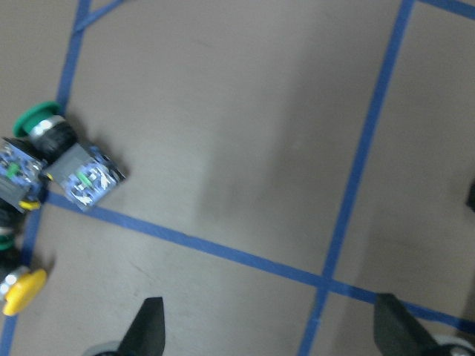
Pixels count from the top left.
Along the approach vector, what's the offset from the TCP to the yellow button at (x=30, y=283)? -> 9.4 cm
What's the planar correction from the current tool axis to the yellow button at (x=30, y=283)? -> left: 17.1 cm, then down: 3.2 cm
